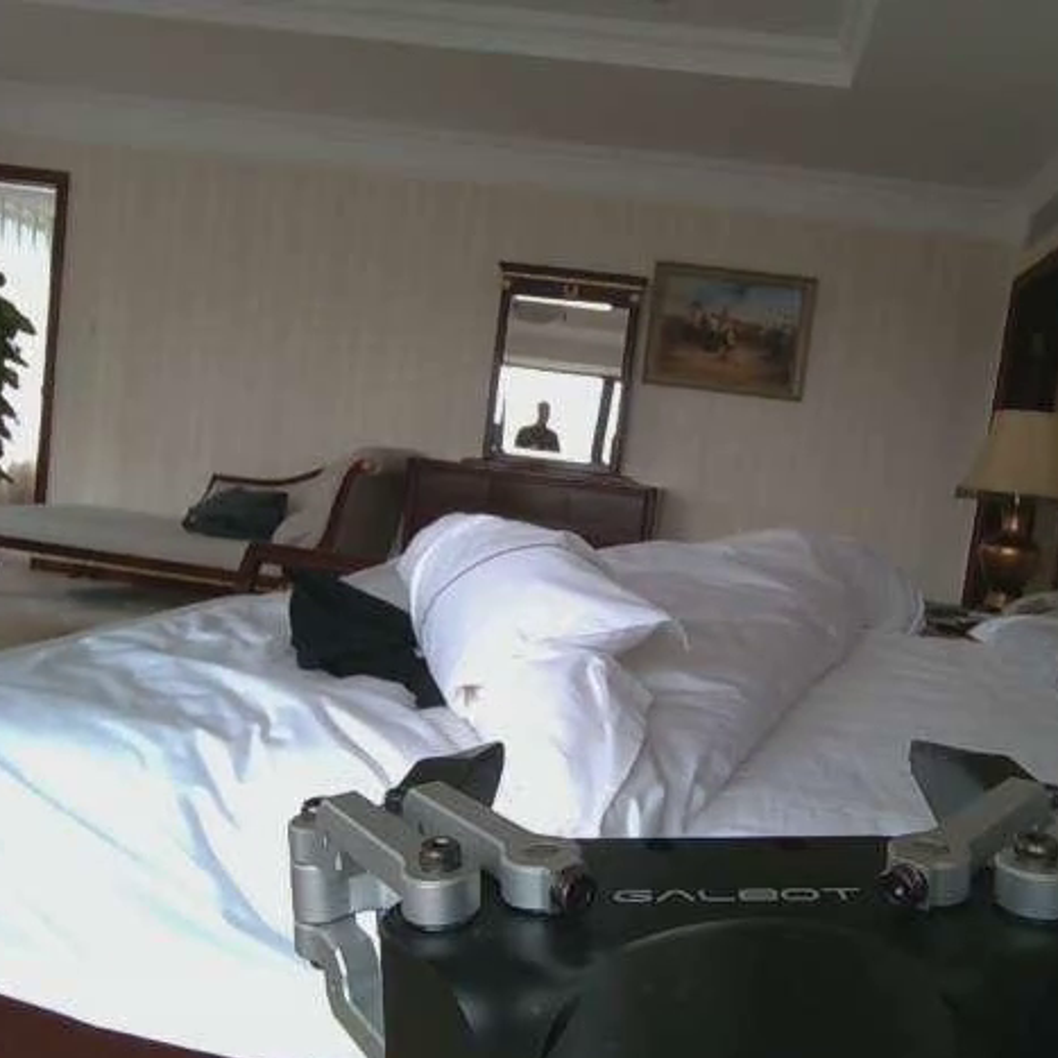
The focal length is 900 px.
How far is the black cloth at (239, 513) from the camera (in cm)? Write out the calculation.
Real size ≈ 42.1 cm
Edge pixels: (189, 510), (284, 516)
Size in pixels = √((284 - 189)² + (516 - 510)²) = 95 px
Depth = focal length · real size / size in pixels = 900 · 42.1 / 95 = 398.8 cm
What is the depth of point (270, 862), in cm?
87.9
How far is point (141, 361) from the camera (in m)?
4.592
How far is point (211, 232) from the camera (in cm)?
451.8
